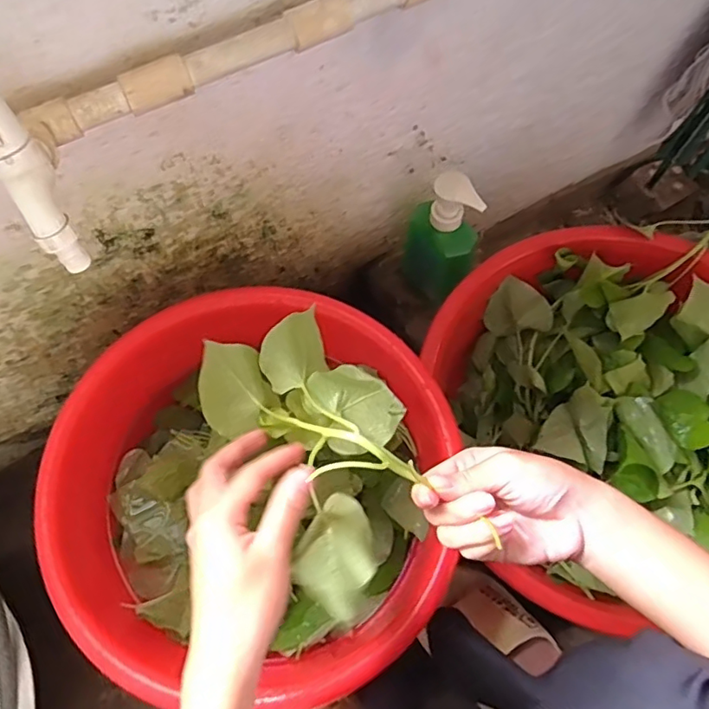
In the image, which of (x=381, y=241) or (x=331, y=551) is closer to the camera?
(x=331, y=551)

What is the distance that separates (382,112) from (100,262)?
0.31 metres

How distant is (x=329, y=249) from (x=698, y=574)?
0.51 meters

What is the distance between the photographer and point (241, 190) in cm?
52.8

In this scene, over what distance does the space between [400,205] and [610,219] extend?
45.0 cm

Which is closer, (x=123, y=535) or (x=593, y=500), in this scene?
(x=593, y=500)

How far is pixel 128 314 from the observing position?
0.61 meters

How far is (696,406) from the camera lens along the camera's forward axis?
0.57 m

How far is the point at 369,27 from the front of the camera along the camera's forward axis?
0.43m

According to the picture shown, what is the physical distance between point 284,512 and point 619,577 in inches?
7.78

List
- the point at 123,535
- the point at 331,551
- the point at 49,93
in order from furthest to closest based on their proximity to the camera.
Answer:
the point at 123,535, the point at 49,93, the point at 331,551

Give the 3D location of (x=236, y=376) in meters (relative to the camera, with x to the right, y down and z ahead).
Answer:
(-0.082, 0.014, 0.374)

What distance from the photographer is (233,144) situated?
47.3 centimetres

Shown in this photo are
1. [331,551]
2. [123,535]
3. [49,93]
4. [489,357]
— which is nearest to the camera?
[331,551]

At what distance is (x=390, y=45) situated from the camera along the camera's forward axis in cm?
45.9

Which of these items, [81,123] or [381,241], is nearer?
[81,123]

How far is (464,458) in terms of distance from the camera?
14.02 inches

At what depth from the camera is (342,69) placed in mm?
459

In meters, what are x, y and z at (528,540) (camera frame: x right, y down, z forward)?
(0.103, 0.111, 0.339)

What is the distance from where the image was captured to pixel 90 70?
356 millimetres

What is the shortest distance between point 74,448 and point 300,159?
34.4 cm

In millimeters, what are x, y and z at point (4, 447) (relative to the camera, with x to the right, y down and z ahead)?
(-484, 126, 736)
